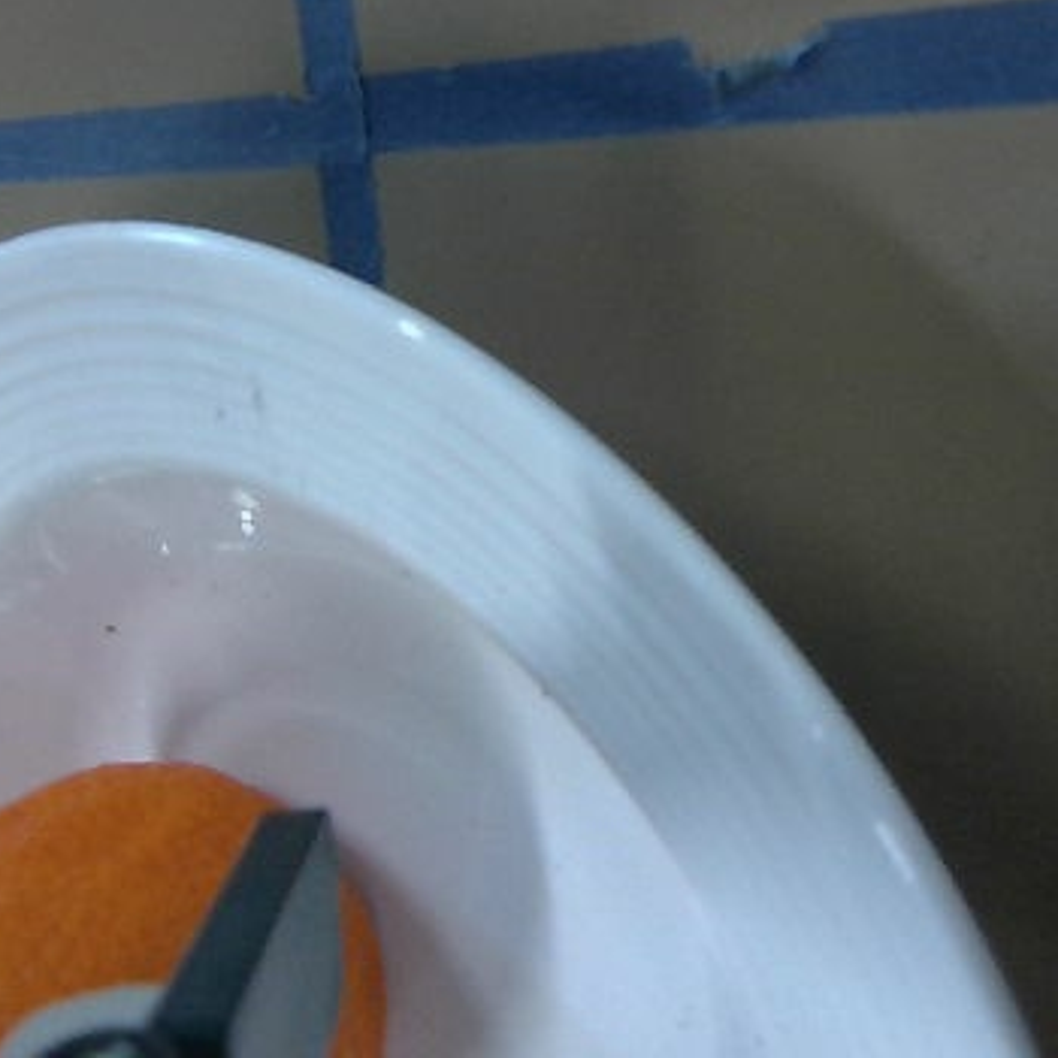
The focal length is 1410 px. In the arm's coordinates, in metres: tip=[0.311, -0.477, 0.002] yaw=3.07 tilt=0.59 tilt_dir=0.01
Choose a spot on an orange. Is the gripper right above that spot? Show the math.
Orange: pixel (80, 890)
Spot straight below the gripper: (768, 812)
Error right in the image ≈ -0.074 m
Error up in the image ≈ -0.011 m
Image right, in the arm's axes = (cos(yaw), sin(yaw)) = (cos(3.07), sin(3.07)) = (-0.997, 0.072)
Image up, in the arm's axes = (-sin(yaw), cos(yaw)) = (-0.072, -0.997)
Move = error right × image right + error up × image up = -0.074 × (-0.997, 0.072) + (-0.011) × (-0.072, -0.997) = (0.075, 0.006) m
Goal = tip + move = (0.311, -0.477) + (0.075, 0.006) = (0.386, -0.471) m
Length of the move = √(0.075² + 0.006²) = 0.075 m
Lined up (within 0.02 m)? 0.075 ≥ 0.02, so no
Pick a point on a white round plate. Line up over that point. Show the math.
White round plate: pixel (161, 497)
Spot straight below the gripper: (768, 812)
Error right in the image ≈ -0.073 m
Error up in the image ≈ 0.035 m
Image right, in the arm's axes = (cos(yaw), sin(yaw)) = (cos(3.07), sin(3.07)) = (-0.997, 0.072)
Image up, in the arm's axes = (-sin(yaw), cos(yaw)) = (-0.072, -0.997)
Move = error right × image right + error up × image up = -0.073 × (-0.997, 0.072) + 0.035 × (-0.072, -0.997) = (0.070, -0.040) m
Goal = tip + move = (0.311, -0.477) + (0.070, -0.040) = (0.381, -0.517) m
Length of the move = √(0.070² + (-0.040)²) = 0.081 m
Lined up to begin with (within 0.02 m)? 0.081 ≥ 0.02, so no
